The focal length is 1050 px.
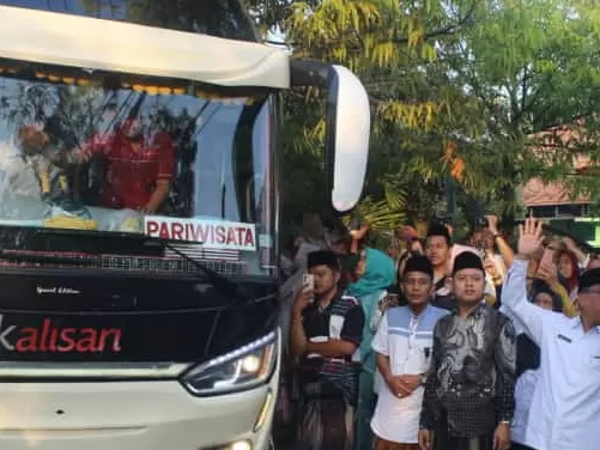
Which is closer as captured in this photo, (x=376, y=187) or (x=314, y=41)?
(x=314, y=41)

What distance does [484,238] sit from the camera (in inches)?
348

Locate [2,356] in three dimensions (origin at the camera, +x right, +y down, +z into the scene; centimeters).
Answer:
(-140, 62, 494)

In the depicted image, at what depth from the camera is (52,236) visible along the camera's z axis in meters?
5.16

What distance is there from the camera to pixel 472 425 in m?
5.51

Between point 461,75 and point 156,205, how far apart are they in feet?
21.4

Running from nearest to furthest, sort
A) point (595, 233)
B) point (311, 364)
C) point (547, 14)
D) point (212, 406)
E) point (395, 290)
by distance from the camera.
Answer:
point (212, 406) → point (311, 364) → point (395, 290) → point (547, 14) → point (595, 233)

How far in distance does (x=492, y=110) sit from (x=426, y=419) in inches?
316

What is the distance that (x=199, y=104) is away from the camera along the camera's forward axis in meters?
5.69

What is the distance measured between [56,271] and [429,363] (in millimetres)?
2174

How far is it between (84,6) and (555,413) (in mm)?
3242

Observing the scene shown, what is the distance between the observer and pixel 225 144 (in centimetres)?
571

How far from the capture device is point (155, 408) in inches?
206

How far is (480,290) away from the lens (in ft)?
18.3

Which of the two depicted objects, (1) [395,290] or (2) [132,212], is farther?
(1) [395,290]

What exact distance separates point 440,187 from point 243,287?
655cm

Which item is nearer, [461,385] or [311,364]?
[461,385]

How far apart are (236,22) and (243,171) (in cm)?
106

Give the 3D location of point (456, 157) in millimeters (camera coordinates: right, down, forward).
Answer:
(1576, -678, 10600)

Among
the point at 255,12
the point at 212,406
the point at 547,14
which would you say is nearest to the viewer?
the point at 212,406

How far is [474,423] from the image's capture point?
5506mm

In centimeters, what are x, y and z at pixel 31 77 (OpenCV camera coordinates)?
(-135, -74, 532)

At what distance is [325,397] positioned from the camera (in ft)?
21.5
